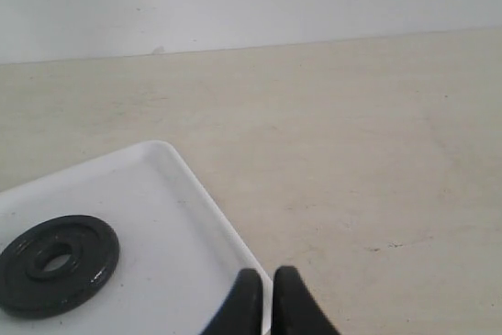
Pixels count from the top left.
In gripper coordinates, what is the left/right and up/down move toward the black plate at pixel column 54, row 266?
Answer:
The alignment correction needed for the black plate at pixel column 54, row 266 in gripper coordinates is 16.3 cm left and 11.5 cm down.
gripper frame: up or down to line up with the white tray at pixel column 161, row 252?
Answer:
In gripper coordinates, pointing straight at the white tray at pixel column 161, row 252 requires the gripper to move down.
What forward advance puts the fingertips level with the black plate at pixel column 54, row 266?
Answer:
20.7 cm forward.
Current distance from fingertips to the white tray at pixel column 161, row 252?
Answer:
The fingertips are 25.2 cm from the white tray at pixel column 161, row 252.
